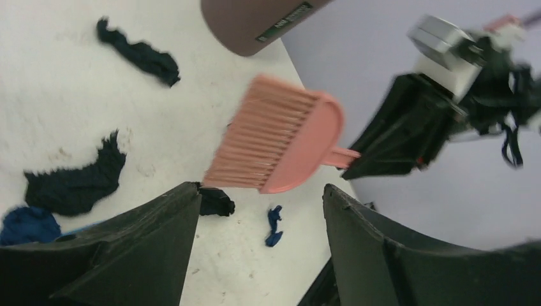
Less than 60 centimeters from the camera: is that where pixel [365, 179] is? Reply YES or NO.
NO
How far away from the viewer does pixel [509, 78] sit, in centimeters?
Depth: 29.5 centimeters.
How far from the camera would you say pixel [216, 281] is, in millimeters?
It's about 375 millimeters away.
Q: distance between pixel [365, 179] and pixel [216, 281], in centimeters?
Roughly 54.4 centimeters in a straight line.
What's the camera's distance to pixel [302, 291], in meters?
About 0.479 meters.
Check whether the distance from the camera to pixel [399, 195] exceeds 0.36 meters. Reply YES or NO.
YES
